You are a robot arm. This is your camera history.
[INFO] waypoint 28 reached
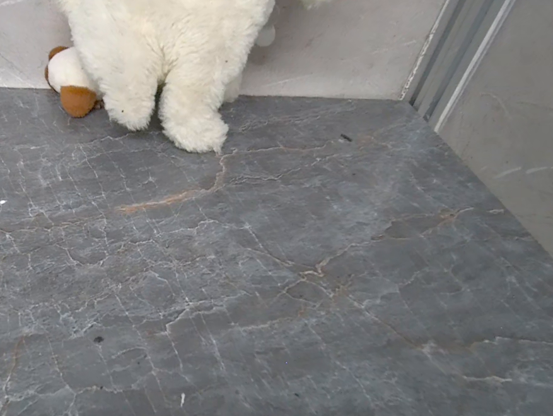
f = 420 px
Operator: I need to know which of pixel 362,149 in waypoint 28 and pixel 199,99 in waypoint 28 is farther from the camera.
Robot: Probably pixel 362,149 in waypoint 28.
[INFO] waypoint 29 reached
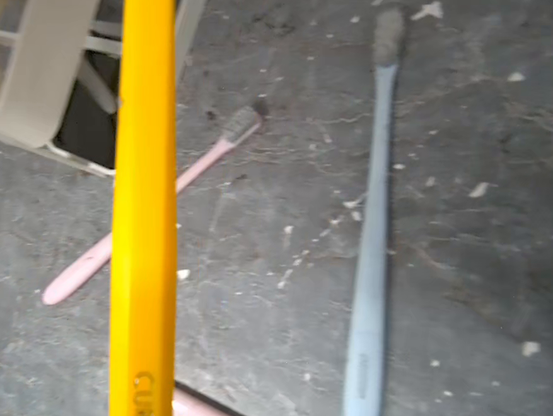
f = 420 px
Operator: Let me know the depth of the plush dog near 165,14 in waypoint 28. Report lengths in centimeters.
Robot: Roughly 28.8cm.
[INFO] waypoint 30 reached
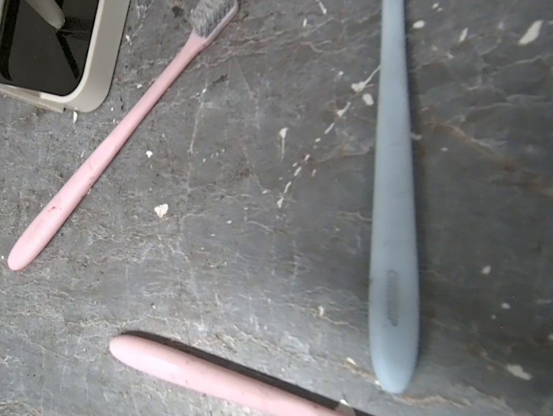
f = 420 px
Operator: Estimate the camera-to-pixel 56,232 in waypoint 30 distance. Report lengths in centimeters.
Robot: 21.9cm from the camera.
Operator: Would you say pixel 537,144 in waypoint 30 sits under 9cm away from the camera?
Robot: Nope.
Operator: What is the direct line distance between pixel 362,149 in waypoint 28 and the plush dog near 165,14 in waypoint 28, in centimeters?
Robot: About 19.6cm, straight-line.
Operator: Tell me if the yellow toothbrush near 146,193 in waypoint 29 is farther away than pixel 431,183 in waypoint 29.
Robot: Nope.
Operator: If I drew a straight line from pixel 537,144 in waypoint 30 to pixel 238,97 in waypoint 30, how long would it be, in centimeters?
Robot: Roughly 10.4cm in a straight line.
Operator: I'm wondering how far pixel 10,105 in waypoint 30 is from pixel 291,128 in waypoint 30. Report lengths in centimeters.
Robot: My estimate is 17.8cm.
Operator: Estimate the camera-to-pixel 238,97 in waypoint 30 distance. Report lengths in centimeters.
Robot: Roughly 19.6cm from the viewpoint.
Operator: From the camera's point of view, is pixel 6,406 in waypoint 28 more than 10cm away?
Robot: Yep.
